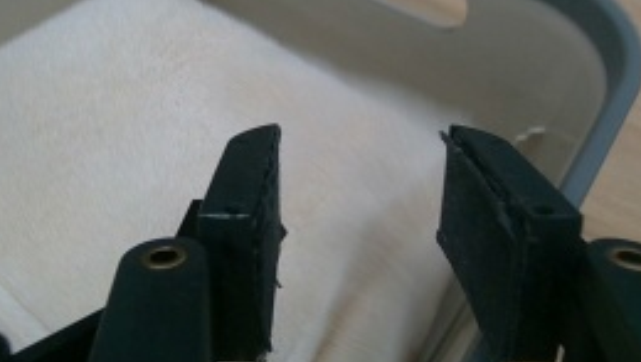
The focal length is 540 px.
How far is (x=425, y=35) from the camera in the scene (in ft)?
0.616

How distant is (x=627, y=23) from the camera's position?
0.134m

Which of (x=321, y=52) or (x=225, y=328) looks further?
(x=321, y=52)

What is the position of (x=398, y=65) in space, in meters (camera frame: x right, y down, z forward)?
(0.030, -0.045, 0.204)

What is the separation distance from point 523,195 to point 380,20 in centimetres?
13.5

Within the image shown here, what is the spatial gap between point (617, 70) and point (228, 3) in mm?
167

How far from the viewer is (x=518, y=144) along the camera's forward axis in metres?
0.181

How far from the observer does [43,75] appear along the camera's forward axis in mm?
186

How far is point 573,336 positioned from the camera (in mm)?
72

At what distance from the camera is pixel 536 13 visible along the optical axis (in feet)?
0.508

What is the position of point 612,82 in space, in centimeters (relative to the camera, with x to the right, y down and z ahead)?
(7.2, -2.4, 13.1)

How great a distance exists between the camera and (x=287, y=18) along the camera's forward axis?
8.84 inches

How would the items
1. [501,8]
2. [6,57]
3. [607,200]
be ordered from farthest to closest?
[607,200]
[6,57]
[501,8]

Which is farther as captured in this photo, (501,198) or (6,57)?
(6,57)

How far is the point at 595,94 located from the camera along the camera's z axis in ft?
0.464

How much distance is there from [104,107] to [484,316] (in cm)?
15.0

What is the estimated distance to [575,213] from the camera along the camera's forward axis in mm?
72

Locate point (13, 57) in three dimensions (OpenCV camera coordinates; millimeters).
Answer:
(-109, -44, 187)

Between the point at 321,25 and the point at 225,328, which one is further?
the point at 321,25

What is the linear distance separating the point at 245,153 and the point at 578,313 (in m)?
0.055

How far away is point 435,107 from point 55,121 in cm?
13.7

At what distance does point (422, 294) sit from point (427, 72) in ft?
0.262

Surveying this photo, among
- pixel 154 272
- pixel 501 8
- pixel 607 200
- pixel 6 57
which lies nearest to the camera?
pixel 154 272
